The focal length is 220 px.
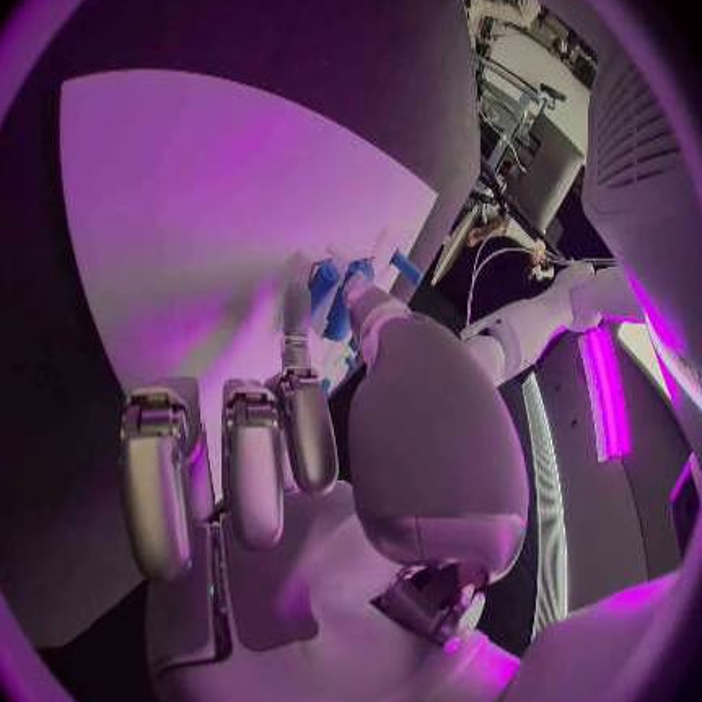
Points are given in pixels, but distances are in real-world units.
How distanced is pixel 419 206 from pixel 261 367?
251 mm

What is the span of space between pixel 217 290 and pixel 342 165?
0.304ft

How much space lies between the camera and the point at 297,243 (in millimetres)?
125

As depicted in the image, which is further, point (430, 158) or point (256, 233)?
point (430, 158)

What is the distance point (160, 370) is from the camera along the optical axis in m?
0.08

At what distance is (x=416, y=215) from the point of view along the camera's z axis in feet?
0.89

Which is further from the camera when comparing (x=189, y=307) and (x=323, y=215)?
(x=323, y=215)

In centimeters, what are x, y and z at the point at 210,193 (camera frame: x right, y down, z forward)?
(-5.2, -4.9, 6.5)

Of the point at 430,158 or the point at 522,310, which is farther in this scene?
the point at 522,310

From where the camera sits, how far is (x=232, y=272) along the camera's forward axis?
96 mm

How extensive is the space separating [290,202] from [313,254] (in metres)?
0.04

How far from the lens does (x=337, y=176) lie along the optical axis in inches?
4.65

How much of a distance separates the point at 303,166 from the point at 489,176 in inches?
34.96

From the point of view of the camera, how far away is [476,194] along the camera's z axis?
0.72 meters

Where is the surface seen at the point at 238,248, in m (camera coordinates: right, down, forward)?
(-0.053, -0.040, 0.092)

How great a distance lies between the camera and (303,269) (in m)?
0.14

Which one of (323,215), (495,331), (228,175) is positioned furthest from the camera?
(495,331)

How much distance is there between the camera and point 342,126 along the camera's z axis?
0.10 m

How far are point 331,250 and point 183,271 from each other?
109mm

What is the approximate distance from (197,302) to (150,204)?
1.78 inches

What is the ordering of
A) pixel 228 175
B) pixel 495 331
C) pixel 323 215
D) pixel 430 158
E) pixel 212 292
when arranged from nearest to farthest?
pixel 228 175 → pixel 212 292 → pixel 323 215 → pixel 430 158 → pixel 495 331

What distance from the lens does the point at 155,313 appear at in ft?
0.23

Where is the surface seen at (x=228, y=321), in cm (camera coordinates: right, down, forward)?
(-6.9, -1.4, 11.2)
